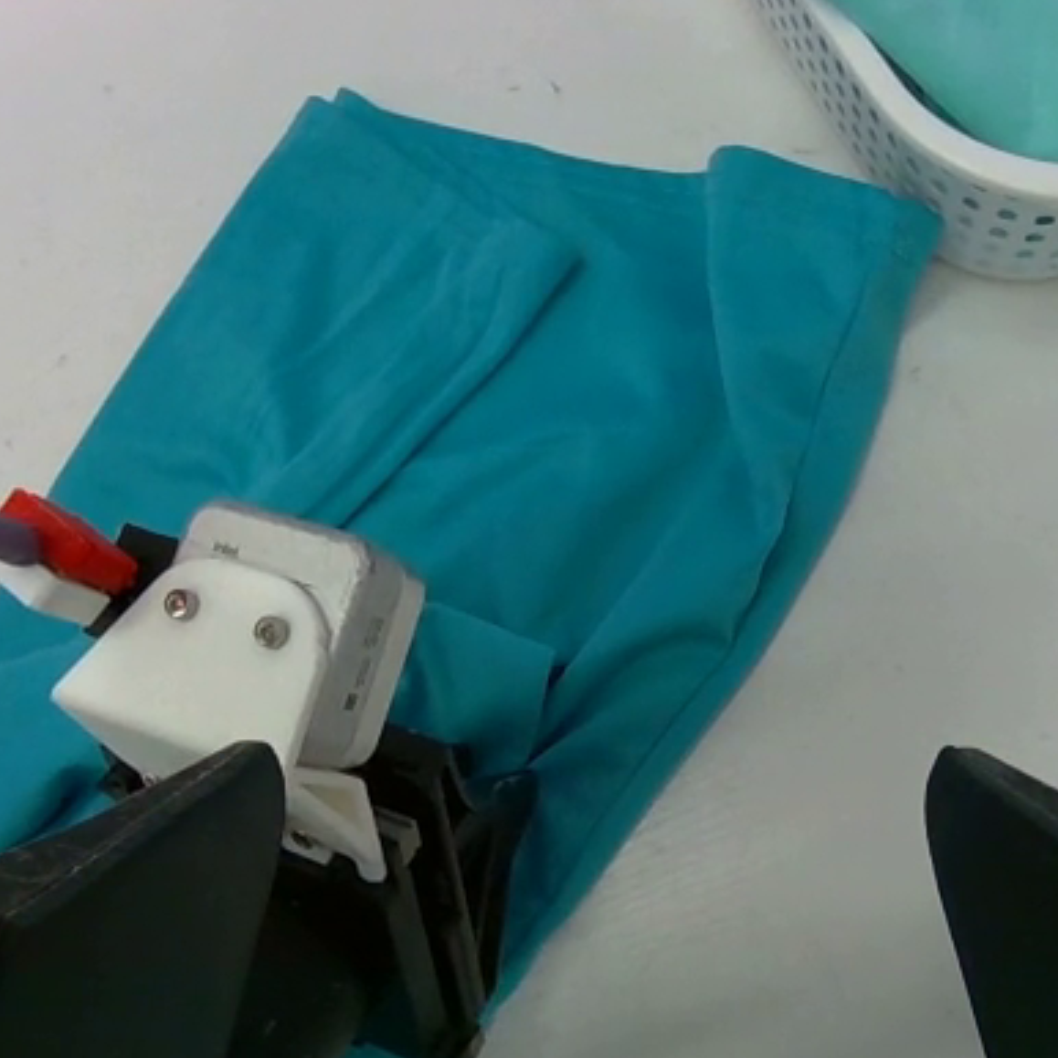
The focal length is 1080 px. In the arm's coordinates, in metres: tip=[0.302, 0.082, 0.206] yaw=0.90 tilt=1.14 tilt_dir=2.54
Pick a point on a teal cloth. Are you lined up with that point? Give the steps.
Teal cloth: at (587, 387)
Spot straight below the gripper: (684, 847)
Error right in the picture ≈ -0.032 m
Error up in the picture ≈ 0.162 m
Picture right, in the arm's axes = (cos(yaw), sin(yaw)) = (cos(0.90), sin(0.90)) = (0.622, 0.783)
Picture up, in the arm's axes = (-sin(yaw), cos(yaw)) = (-0.783, 0.622)
Move = error right × picture right + error up × picture up = -0.032 × (0.622, 0.783) + 0.162 × (-0.783, 0.622) = (-0.147, 0.076) m
Goal = tip + move = (0.302, 0.082) + (-0.147, 0.076) = (0.155, 0.158) m
Distance to move = √((-0.147)² + 0.076²) = 0.165 m
Lined up (within 0.02 m)? 0.165 ≥ 0.02, so no
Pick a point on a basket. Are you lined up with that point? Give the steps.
Basket: at (1026, 217)
Spot straight below the gripper: (684, 847)
Error right in the picture ≈ 0.114 m
Error up in the picture ≈ 0.189 m
Picture right, in the arm's axes = (cos(yaw), sin(yaw)) = (cos(0.90), sin(0.90)) = (0.622, 0.783)
Picture up, in the arm's axes = (-sin(yaw), cos(yaw)) = (-0.783, 0.622)
Move = error right × picture right + error up × picture up = 0.114 × (0.622, 0.783) + 0.189 × (-0.783, 0.622) = (-0.077, 0.207) m
Goal = tip + move = (0.302, 0.082) + (-0.077, 0.207) = (0.225, 0.289) m
Distance to move = √((-0.077)² + 0.207²) = 0.221 m
Lined up (within 0.02 m)? 0.221 ≥ 0.02, so no
